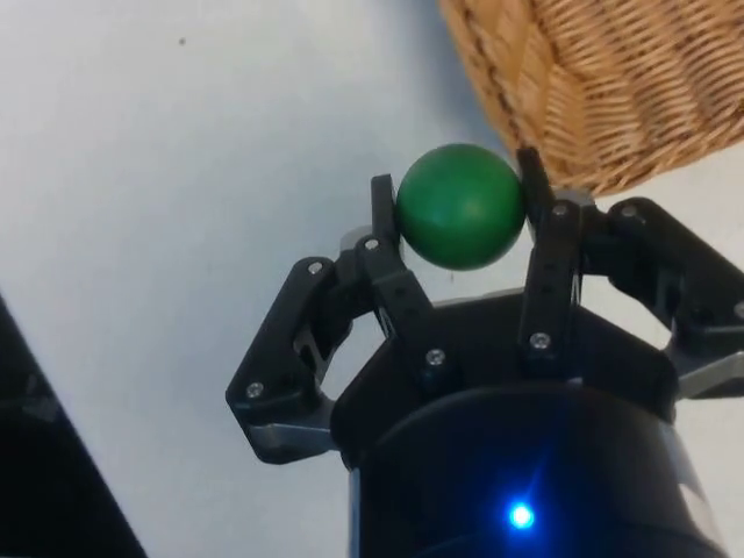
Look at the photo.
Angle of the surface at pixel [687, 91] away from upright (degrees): 34°
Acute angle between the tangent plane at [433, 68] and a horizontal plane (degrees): 0°
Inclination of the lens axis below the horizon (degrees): 56°
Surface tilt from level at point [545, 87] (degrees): 66°
